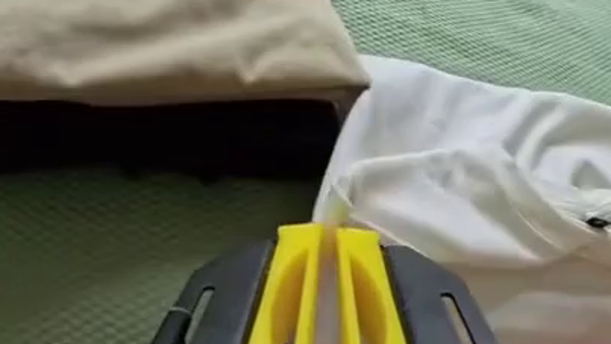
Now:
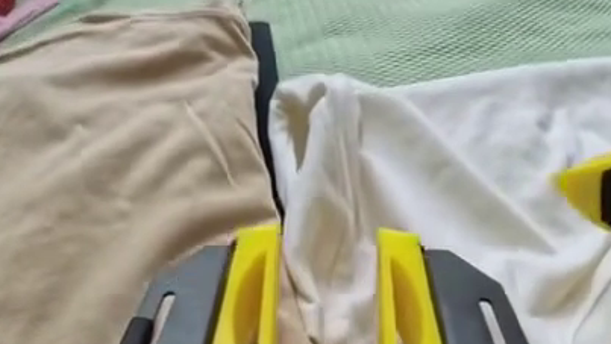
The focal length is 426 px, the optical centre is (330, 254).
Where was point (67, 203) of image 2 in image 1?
out of view
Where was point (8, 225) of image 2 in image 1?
out of view
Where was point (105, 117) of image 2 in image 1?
out of view
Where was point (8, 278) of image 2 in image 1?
out of view
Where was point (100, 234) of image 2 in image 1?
out of view
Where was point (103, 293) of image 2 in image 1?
out of view
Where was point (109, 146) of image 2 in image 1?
out of view
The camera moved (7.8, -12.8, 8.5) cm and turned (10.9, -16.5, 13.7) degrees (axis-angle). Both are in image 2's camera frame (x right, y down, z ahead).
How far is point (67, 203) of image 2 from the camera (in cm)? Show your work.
Same point in image 1: out of view, so can't triangulate
Depth by eye ≈ 21.8 cm
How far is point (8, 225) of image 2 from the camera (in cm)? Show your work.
Same point in image 1: out of view, so can't triangulate
Depth by eye ≈ 20.4 cm
